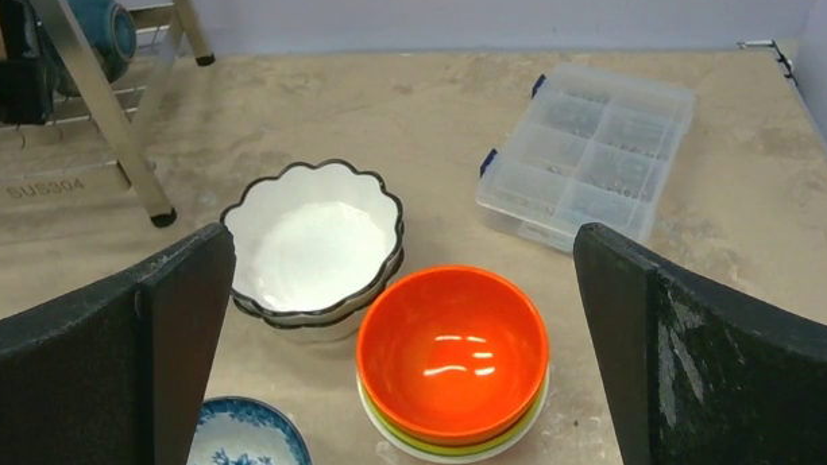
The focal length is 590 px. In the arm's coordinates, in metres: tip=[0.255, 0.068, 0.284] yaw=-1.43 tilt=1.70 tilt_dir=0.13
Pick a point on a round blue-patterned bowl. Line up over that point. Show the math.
Round blue-patterned bowl: at (250, 450)
Spot straight below the gripper: below the picture
Offset right in the picture ≈ -0.127 m
Offset up in the picture ≈ 0.047 m
Picture right, in the arm's axes = (cos(yaw), sin(yaw)) = (cos(-1.43), sin(-1.43)) = (0.140, -0.990)
Picture up, in the arm's axes = (-sin(yaw), cos(yaw)) = (0.990, 0.140)
Move = offset right × picture right + offset up × picture up = -0.127 × (0.140, -0.990) + 0.047 × (0.990, 0.140) = (0.029, 0.132) m
New position = tip + move = (0.255, 0.068) + (0.029, 0.132) = (0.284, 0.200) m
Distance to move = √(0.029² + 0.132²) = 0.135 m
Lined up already (within 0.02 m)? 0.135 ≥ 0.02, so no
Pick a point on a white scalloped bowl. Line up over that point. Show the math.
White scalloped bowl: at (313, 221)
Spot straight below the gripper: below the picture
Offset right in the picture ≈ -0.104 m
Offset up in the picture ≈ 0.225 m
Picture right, in the arm's axes = (cos(yaw), sin(yaw)) = (cos(-1.43), sin(-1.43)) = (0.140, -0.990)
Picture up, in the arm's axes = (-sin(yaw), cos(yaw)) = (0.990, 0.140)
Move = offset right × picture right + offset up × picture up = -0.104 × (0.140, -0.990) + 0.225 × (0.990, 0.140) = (0.208, 0.134) m
New position = tip + move = (0.255, 0.068) + (0.208, 0.134) = (0.463, 0.202) m
Distance to move = √(0.208² + 0.134²) = 0.247 m
Lined up already (within 0.02 m)? 0.247 ≥ 0.02, so no
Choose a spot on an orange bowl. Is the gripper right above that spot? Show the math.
Orange bowl: at (452, 347)
Spot straight below the gripper: below the picture
Offset right in the picture ≈ 0.005 m
Offset up in the picture ≈ 0.097 m
Picture right, in the arm's axes = (cos(yaw), sin(yaw)) = (cos(-1.43), sin(-1.43)) = (0.140, -0.990)
Picture up, in the arm's axes = (-sin(yaw), cos(yaw)) = (0.990, 0.140)
Move = offset right × picture right + offset up × picture up = 0.005 × (0.140, -0.990) + 0.097 × (0.990, 0.140) = (0.097, 0.009) m
New position = tip + move = (0.255, 0.068) + (0.097, 0.009) = (0.352, 0.077) m
Distance to move = √(0.097² + 0.009²) = 0.097 m
Lined up (within 0.02 m)? 0.097 ≥ 0.02, so no
